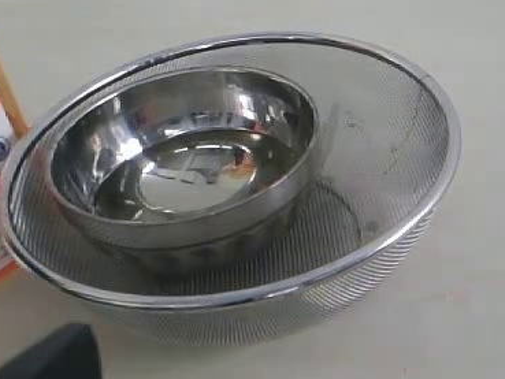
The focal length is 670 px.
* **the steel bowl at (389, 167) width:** 20 centimetres
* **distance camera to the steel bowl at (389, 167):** 39 centimetres
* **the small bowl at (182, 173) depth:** 37 centimetres
